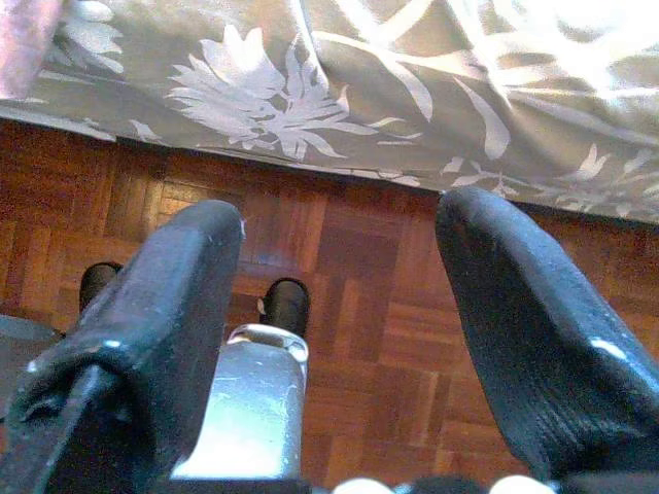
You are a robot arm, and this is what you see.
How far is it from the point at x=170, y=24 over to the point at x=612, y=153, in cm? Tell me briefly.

Just about 35.9 cm.

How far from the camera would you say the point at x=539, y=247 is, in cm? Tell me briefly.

Roughly 6.8 cm from the viewpoint.

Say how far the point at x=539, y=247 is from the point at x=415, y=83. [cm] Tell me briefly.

Estimated: 24.4 cm.

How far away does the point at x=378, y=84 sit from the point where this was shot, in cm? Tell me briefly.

28.7 cm from the camera.

